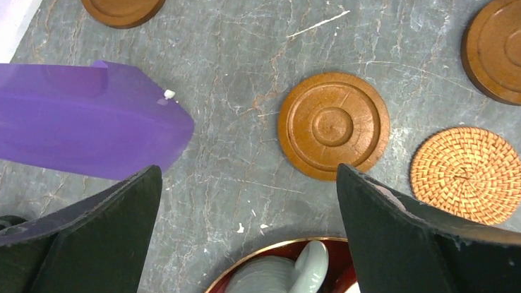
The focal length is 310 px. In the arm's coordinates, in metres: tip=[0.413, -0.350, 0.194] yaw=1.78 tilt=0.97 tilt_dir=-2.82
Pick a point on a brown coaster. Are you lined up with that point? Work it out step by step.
Brown coaster: at (334, 118)
Where the gripper would land if lowered straight down: (277, 164)
Offset right in the picture ≈ 0.059 m
Offset up in the picture ≈ 0.047 m
Picture right, in the arm's axes = (cos(yaw), sin(yaw)) = (cos(1.78), sin(1.78)) = (-0.208, 0.978)
Picture up, in the arm's axes = (-sin(yaw), cos(yaw)) = (-0.978, -0.208)
Move = offset right × picture right + offset up × picture up = 0.059 × (-0.208, 0.978) + 0.047 × (-0.978, -0.208) = (-0.058, 0.048) m
Goal = tip + move = (0.413, -0.350) + (-0.058, 0.048) = (0.355, -0.302) m
Length of the move = √((-0.058)² + 0.048²) = 0.075 m
Lined up (within 0.02 m)? 0.075 ≥ 0.02, so no
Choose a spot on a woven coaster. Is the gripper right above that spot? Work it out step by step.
Woven coaster: at (467, 175)
Where the gripper would land if lowered straight down: (277, 164)
Offset right in the picture ≈ 0.181 m
Offset up in the picture ≈ -0.012 m
Picture right, in the arm's axes = (cos(yaw), sin(yaw)) = (cos(1.78), sin(1.78)) = (-0.208, 0.978)
Picture up, in the arm's axes = (-sin(yaw), cos(yaw)) = (-0.978, -0.208)
Move = offset right × picture right + offset up × picture up = 0.181 × (-0.208, 0.978) + (-0.012) × (-0.978, -0.208) = (-0.026, 0.180) m
Goal = tip + move = (0.413, -0.350) + (-0.026, 0.180) = (0.387, -0.170) m
Length of the move = √((-0.026)² + 0.180²) = 0.182 m
Lined up (within 0.02 m)? 0.182 ≥ 0.02, so no
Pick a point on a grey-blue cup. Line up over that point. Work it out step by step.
Grey-blue cup: at (272, 280)
Where the gripper would land if lowered straight down: (277, 164)
Offset right in the picture ≈ -0.002 m
Offset up in the picture ≈ -0.099 m
Picture right, in the arm's axes = (cos(yaw), sin(yaw)) = (cos(1.78), sin(1.78)) = (-0.208, 0.978)
Picture up, in the arm's axes = (-sin(yaw), cos(yaw)) = (-0.978, -0.208)
Move = offset right × picture right + offset up × picture up = -0.002 × (-0.208, 0.978) + (-0.099) × (-0.978, -0.208) = (0.097, 0.019) m
Goal = tip + move = (0.413, -0.350) + (0.097, 0.019) = (0.510, -0.331) m
Length of the move = √(0.097² + 0.019²) = 0.099 m
Lined up already (within 0.02 m)? 0.099 ≥ 0.02, so no
